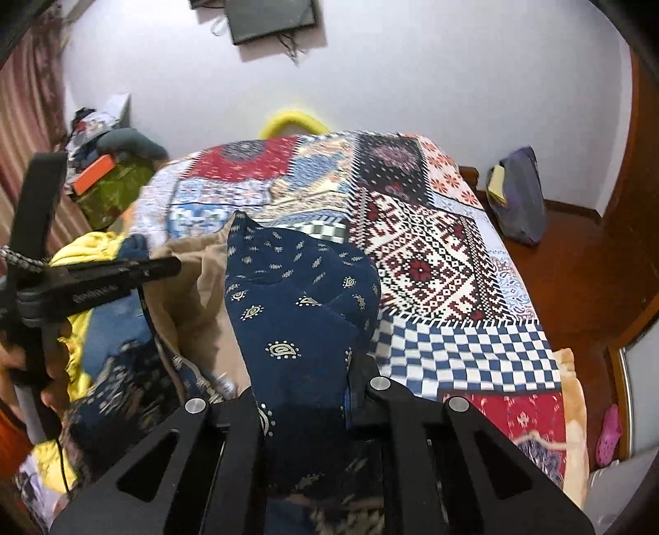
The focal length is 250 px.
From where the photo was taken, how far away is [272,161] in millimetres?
514

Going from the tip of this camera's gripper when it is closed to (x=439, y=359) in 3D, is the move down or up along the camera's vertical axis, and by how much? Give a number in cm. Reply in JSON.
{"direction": "down", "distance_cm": 4.9}

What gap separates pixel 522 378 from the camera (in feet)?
0.592

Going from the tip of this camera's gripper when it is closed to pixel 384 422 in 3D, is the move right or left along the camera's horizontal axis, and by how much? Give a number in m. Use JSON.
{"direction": "right", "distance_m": 0.018}

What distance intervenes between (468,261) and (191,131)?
4.986 feet

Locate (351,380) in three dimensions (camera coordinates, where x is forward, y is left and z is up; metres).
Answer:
(0.087, -0.011, -0.040)

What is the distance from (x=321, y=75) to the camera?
2.991 feet

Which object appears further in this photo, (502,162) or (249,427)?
(502,162)

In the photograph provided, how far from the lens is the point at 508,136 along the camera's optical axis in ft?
2.974

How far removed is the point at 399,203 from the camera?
390 millimetres

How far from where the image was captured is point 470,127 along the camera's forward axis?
0.948 metres

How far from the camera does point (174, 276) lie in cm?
18.5

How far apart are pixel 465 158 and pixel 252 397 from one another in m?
1.427

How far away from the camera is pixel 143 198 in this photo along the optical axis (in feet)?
1.478

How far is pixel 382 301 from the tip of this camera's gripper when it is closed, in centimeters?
17.8

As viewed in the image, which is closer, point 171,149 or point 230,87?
point 230,87

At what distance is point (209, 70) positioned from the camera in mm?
895

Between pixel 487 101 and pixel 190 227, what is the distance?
1.337 metres

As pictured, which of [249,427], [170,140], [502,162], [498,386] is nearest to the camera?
[249,427]

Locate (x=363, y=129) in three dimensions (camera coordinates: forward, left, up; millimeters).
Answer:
(1097, -206, 702)

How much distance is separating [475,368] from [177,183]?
605 millimetres

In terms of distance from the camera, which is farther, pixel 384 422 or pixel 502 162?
pixel 502 162

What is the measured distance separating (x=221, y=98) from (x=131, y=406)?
1.383 m

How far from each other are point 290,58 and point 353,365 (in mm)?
1282

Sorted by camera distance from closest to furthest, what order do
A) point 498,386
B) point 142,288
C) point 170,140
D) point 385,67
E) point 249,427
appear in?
1. point 249,427
2. point 142,288
3. point 498,386
4. point 385,67
5. point 170,140

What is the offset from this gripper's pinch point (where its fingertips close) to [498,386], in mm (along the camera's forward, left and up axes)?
(52, -168, -72)

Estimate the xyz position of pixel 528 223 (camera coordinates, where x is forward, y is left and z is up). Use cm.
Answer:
(90.1, -99.2, 23.4)
